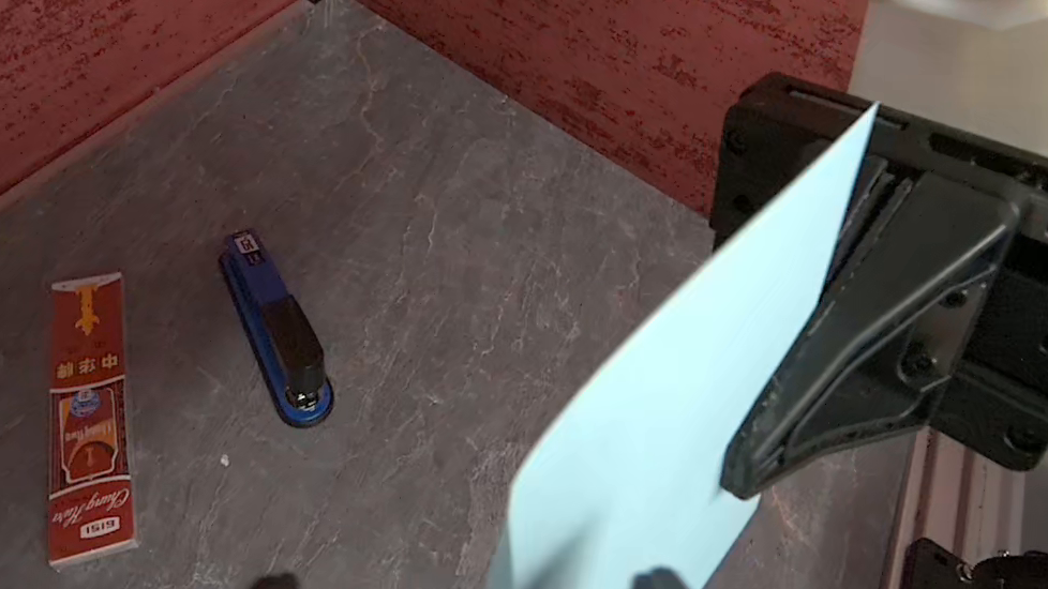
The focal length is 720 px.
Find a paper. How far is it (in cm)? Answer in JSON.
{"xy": [618, 504], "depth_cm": 11.4}
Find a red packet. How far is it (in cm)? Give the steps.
Position in the image: (90, 527)
Endpoints: (91, 277), (91, 556)
Size in the image = 556 - 277 = 279 px
Physical size ≈ 18.8 cm
Depth = focal length * physical size / size in the image = 720 * 18.8 / 279 = 48.5 cm
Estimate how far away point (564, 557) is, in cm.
10.5
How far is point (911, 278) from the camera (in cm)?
15.9
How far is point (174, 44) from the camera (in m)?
0.719
